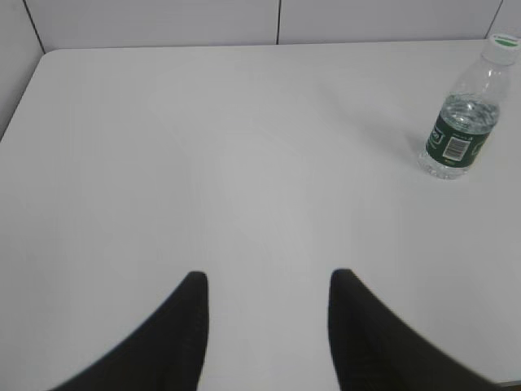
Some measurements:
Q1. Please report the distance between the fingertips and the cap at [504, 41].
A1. 43.4 cm.

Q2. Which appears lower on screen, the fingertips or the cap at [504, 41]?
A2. The fingertips.

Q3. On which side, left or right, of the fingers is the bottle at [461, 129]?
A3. Right.

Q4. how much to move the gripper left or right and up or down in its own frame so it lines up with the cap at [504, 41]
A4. Right by 25.0 cm; up by 6.1 cm.

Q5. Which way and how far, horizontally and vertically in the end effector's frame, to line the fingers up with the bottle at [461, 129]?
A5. Right by 22.6 cm; down by 3.5 cm.

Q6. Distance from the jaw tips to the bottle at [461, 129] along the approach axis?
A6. 35.6 cm.

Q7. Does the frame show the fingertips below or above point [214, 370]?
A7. Above.

